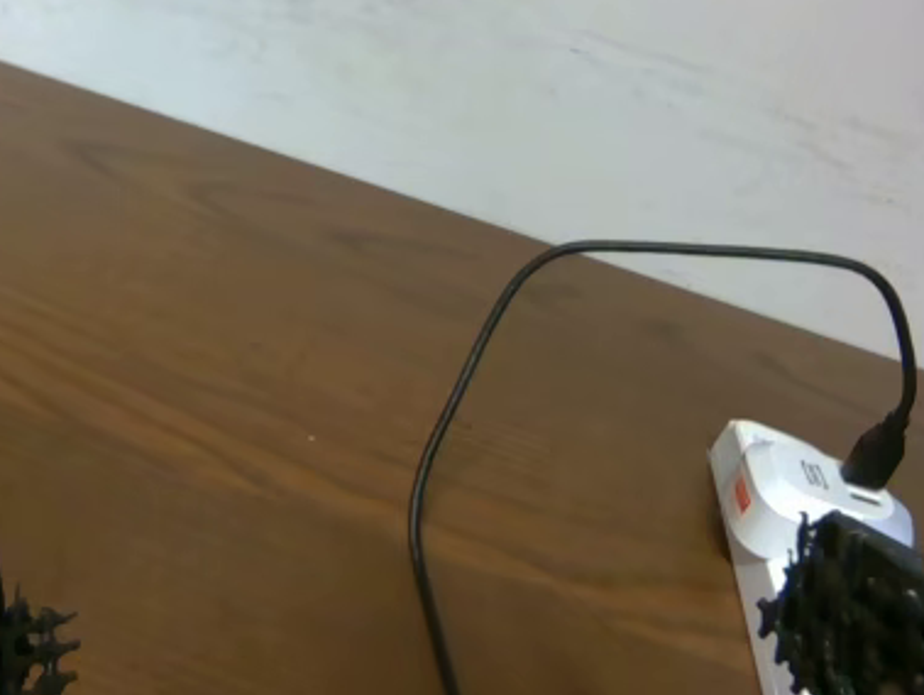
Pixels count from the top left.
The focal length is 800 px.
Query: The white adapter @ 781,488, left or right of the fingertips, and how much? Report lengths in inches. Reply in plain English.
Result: For the fingers to line up with the white adapter @ 781,488, the hand should shift 6.4in to the right.
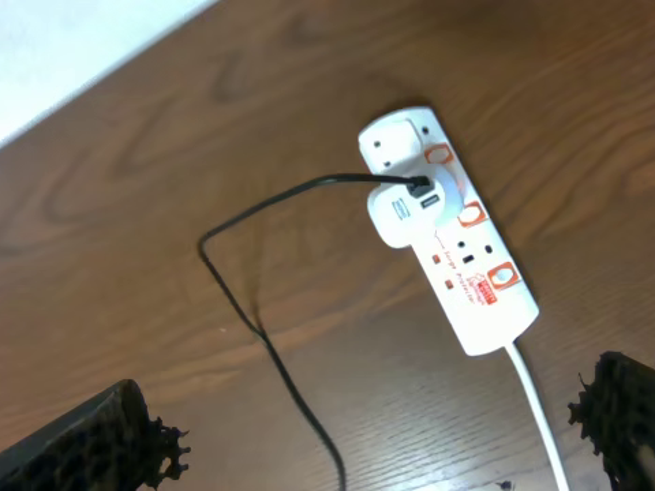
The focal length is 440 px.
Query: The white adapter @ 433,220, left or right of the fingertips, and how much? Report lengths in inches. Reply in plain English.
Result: For the fingers to line up with the white adapter @ 433,220, the hand should shift 2.3in to the right.
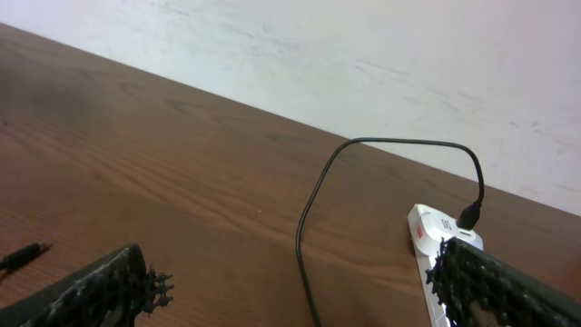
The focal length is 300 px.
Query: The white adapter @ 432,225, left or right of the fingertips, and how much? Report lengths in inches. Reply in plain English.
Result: For the fingers to line up with the white adapter @ 432,225, the hand should shift 6.4in to the right.
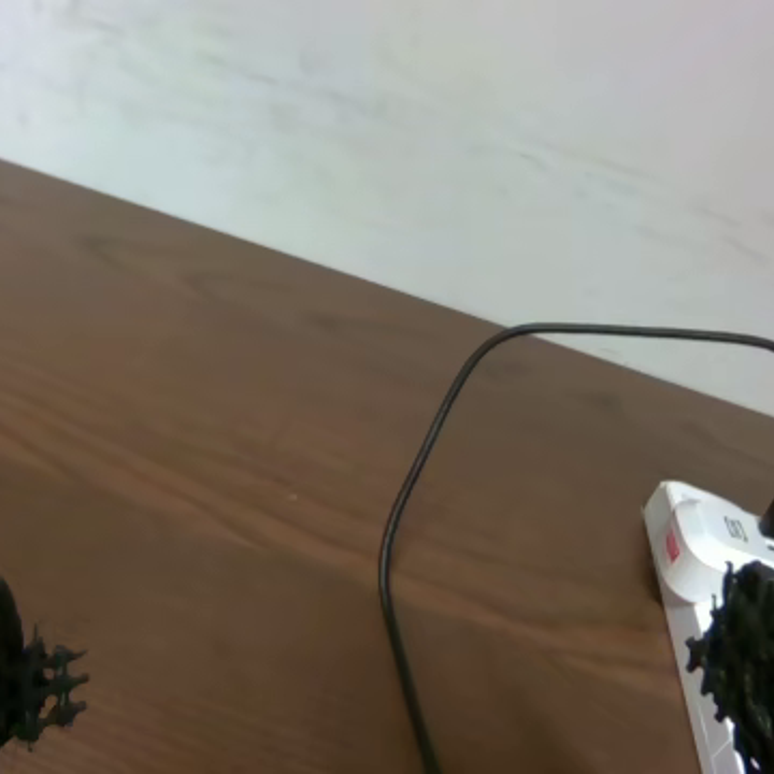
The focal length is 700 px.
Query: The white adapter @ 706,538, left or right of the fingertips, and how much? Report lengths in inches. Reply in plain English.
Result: For the fingers to line up with the white adapter @ 706,538, the hand should shift 6.4in to the right.
